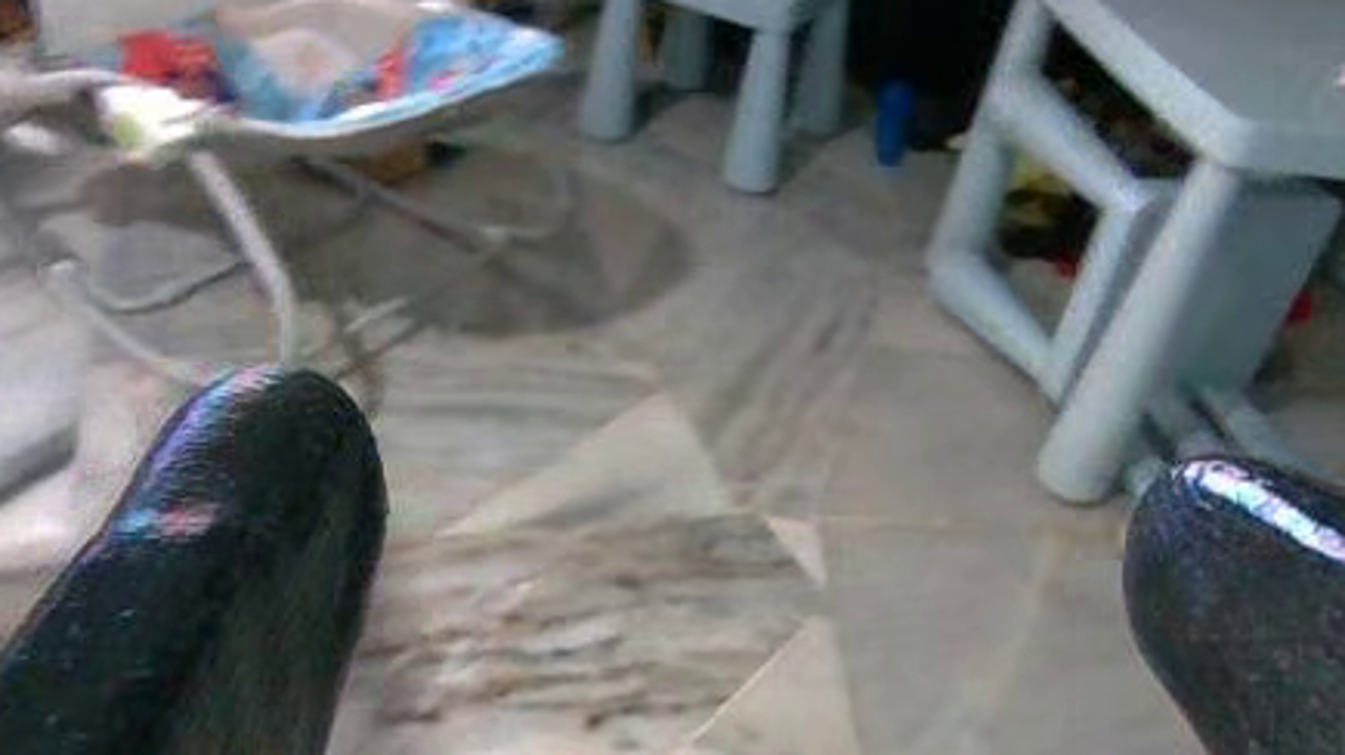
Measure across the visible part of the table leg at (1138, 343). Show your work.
True span ~ 38.6 cm
Endpoints: (1063, 495), (1226, 168)
Span in pixels = sqrt((1226 - 1063)**2 + (495 - 168)**2) = 365 px
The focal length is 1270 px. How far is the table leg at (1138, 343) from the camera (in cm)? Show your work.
Depth = focal length * true span / span in pixels = 1270 * 38.6 / 365 = 134.3 cm
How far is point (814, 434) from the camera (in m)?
1.41
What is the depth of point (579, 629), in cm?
114.5
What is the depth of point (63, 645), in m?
0.07
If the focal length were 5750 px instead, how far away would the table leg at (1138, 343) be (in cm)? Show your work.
Depth = focal length * true span / span in pixels = 5750 * 38.6 / 365 = 608.1 cm
